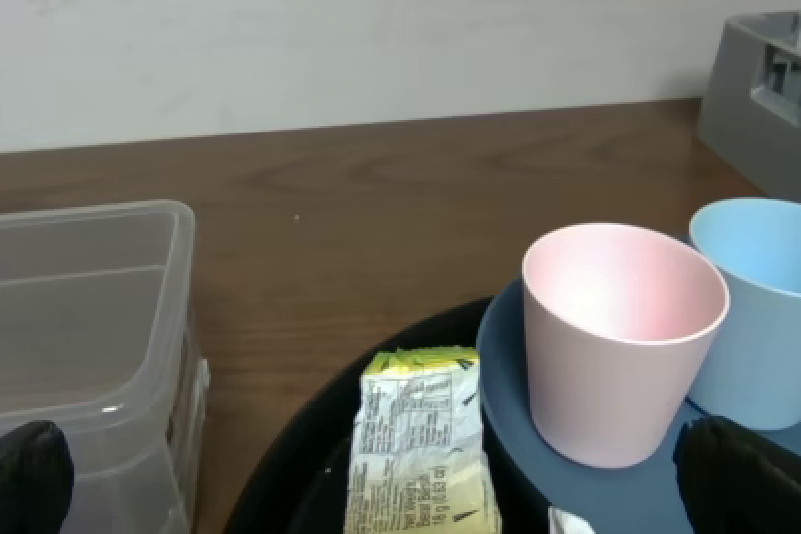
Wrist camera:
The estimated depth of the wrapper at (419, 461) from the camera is 234 millimeters.
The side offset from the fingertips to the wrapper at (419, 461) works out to 16 millimeters to the right.
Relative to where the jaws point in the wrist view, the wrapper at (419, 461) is 108 millimeters down.
